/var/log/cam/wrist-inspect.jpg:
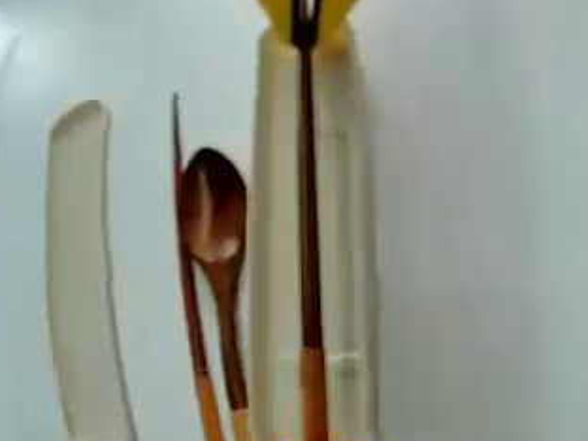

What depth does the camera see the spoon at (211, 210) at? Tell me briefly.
Around 19.2 centimeters.
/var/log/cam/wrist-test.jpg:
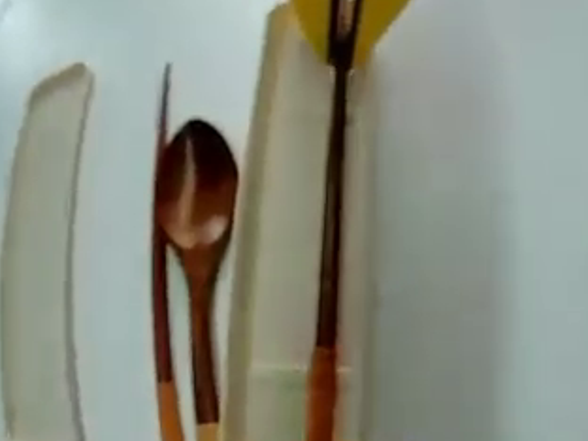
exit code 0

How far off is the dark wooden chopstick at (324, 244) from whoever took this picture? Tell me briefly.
Close to 14.9 centimeters.
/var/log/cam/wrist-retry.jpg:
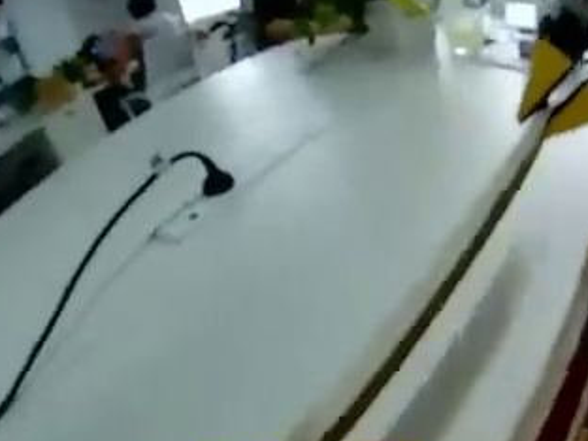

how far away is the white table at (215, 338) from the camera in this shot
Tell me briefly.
I'd say 25.4 centimeters.
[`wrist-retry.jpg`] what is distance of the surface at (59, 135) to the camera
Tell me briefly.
Looks like 223.7 centimeters.
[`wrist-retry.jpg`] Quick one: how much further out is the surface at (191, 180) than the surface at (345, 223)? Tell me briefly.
15.7 centimeters, approximately.
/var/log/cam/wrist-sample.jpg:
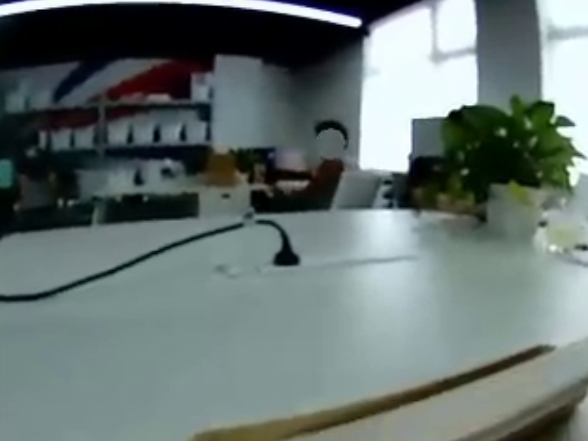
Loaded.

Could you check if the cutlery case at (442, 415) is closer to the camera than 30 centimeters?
Yes
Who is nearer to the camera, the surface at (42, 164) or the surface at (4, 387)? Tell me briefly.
Pretty sure it's the surface at (4, 387).
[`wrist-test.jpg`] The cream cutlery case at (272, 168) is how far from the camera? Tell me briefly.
Estimated at 17.5 centimeters.
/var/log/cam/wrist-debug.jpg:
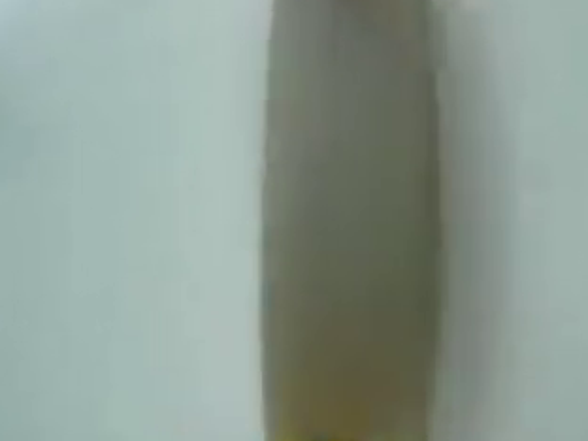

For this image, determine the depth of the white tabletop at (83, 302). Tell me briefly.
The white tabletop at (83, 302) sits about 15.8 centimeters away.
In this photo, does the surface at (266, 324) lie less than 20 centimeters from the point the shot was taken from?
Yes
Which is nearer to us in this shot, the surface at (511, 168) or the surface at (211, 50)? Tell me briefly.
The surface at (511, 168) is nearer.
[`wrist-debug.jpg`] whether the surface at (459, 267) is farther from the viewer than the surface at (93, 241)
No
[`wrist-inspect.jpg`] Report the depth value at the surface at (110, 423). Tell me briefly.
19.1 centimeters from the camera.
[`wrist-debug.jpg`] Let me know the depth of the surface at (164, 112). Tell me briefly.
About 15.7 centimeters.
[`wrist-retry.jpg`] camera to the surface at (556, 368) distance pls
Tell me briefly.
The depth is 16.6 centimeters.
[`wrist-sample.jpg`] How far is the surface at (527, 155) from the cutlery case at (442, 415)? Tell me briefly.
Around 88.6 centimeters, point to point.
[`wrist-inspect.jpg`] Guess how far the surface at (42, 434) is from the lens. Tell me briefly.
Somewhere near 20.4 centimeters.
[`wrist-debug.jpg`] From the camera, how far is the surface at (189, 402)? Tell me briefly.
It's roughly 14.7 centimeters from the lens.
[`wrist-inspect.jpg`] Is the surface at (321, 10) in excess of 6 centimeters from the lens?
Yes
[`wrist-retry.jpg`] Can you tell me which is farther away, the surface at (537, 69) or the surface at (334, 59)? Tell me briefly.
The surface at (334, 59).
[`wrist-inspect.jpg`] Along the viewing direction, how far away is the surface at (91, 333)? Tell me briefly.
20.9 centimeters, roughly.
